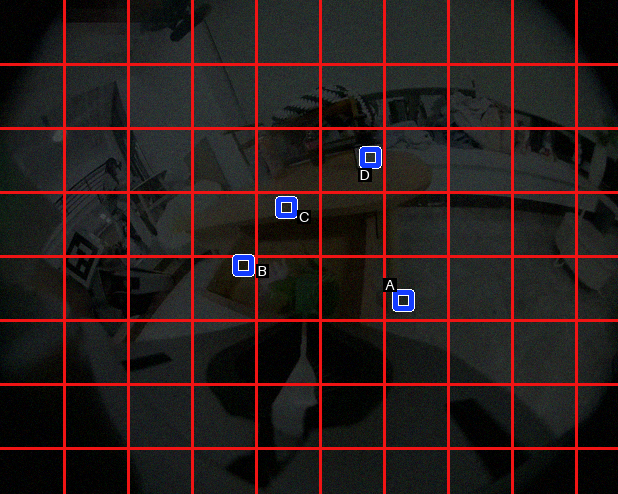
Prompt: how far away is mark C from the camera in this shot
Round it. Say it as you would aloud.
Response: thirty-one centimetres

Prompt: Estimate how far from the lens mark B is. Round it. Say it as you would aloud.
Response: thirty-eight centimetres

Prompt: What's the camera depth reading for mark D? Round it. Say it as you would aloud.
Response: thirty-two centimetres

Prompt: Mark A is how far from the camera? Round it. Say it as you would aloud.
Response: fifty centimetres

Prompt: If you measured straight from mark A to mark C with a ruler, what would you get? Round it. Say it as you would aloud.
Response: fifty-four centimetres

